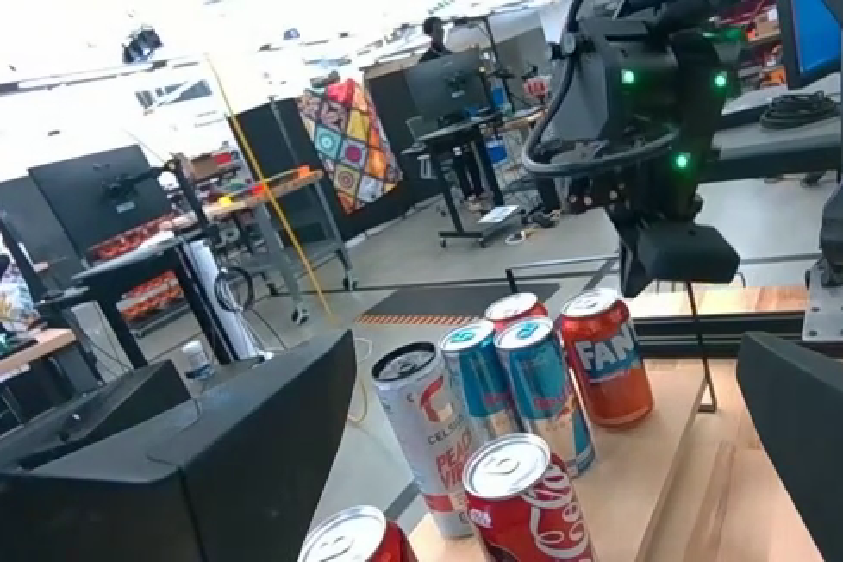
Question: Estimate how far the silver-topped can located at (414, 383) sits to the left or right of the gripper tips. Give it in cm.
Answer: Roughly 7.3 centimeters left.

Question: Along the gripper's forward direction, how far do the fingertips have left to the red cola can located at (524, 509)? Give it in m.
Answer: Roughly 0.143 meters.

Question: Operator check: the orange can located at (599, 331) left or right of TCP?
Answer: Easy: right.

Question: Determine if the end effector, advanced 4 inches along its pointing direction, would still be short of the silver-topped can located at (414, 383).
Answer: yes

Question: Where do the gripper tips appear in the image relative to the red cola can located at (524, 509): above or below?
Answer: The gripper tips appear above the red cola can located at (524, 509) in the image.

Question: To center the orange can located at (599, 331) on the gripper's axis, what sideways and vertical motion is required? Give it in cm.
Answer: Move 7.8 centimeters right and 17.7 centimeters down.

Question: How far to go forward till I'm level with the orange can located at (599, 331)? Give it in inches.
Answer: Close to 13.7 inches.

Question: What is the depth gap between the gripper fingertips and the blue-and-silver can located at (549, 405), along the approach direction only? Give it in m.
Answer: 0.292 meters from the fingertips.

